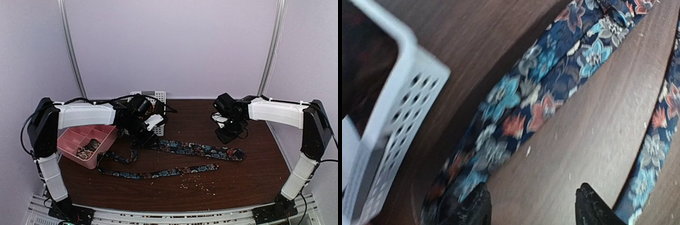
Relative to the gripper, how far over to the left or right is the white perforated basket @ 400,128? Roughly is fine.
Left: 102 millimetres.

What is the vertical displacement of the white perforated basket @ 400,128 from the gripper axis in the tool frame? Roughly is fine.
Up: 10 millimetres.

How far is the white perforated basket @ 400,128 beyond where the jaws currently end, along the gripper axis? Roughly is fine.
~38 millimetres.

